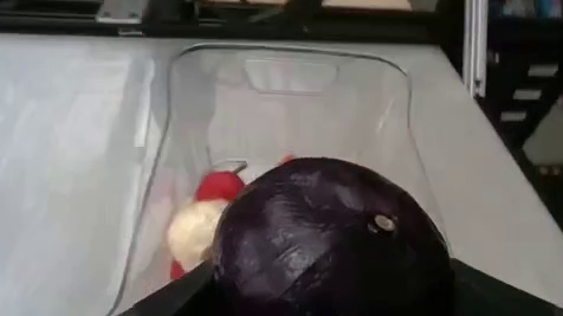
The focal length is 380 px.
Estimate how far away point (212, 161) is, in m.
0.344
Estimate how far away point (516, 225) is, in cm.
33.3
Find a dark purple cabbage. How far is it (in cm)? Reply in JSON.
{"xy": [331, 277], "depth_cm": 8.0}
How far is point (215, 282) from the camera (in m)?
0.091
